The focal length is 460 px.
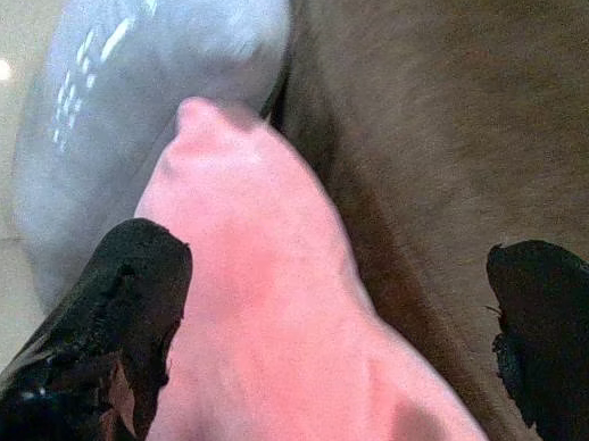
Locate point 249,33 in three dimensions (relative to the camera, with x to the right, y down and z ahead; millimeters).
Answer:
(-21, -90, 219)

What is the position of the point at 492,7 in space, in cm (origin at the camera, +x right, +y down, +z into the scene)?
(9.1, -9.7, 20.5)

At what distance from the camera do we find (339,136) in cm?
23.3

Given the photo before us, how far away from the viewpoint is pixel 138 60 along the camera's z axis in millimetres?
235

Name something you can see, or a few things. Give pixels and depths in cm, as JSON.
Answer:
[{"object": "pink pillow", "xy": [273, 339], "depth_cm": 17.7}]

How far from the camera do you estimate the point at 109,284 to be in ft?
0.239

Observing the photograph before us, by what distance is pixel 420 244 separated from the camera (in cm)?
19.3

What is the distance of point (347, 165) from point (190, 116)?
0.275 ft

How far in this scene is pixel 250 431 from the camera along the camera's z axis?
16.0cm

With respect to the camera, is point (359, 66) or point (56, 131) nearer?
point (359, 66)

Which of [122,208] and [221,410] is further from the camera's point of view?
[122,208]

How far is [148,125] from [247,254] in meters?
0.113

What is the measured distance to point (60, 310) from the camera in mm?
70

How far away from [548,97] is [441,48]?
49 millimetres

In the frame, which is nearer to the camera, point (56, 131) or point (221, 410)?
point (221, 410)

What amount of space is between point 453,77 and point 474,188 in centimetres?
5.2

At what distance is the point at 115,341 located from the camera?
6.6 centimetres

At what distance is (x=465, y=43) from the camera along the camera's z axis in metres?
0.198
